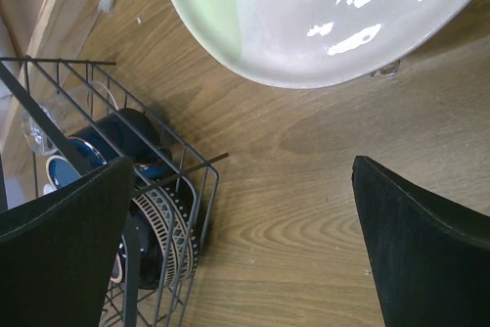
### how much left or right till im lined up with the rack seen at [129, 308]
left 81 millimeters

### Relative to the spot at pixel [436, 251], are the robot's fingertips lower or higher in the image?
higher

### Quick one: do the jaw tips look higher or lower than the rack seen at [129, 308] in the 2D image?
higher

